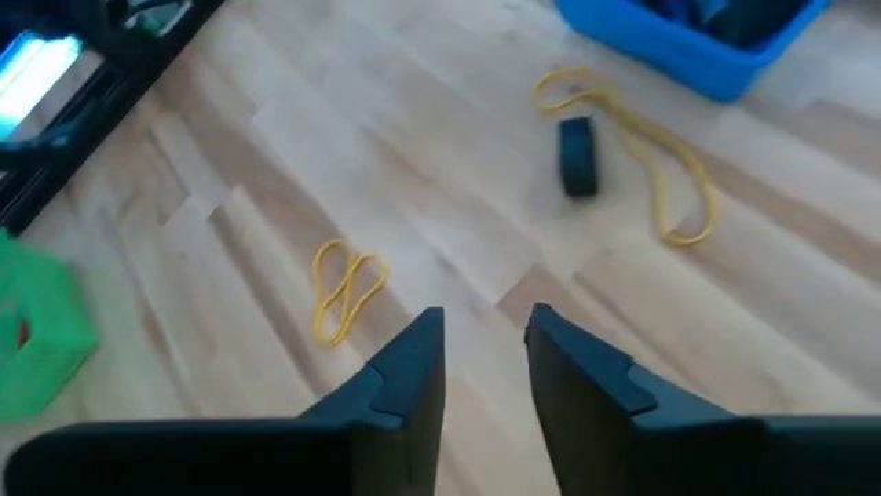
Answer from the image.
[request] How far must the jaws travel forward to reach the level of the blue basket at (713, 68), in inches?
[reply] 5.8 inches
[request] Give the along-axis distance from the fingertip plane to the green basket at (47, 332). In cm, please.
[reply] 21.5 centimetres
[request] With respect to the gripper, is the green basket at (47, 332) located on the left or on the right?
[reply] Left
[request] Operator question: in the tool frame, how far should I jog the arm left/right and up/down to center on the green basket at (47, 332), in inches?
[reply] Left 13.3 inches; down 5.3 inches
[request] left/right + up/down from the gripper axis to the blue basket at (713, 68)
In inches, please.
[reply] Right 4.9 inches; up 2.5 inches
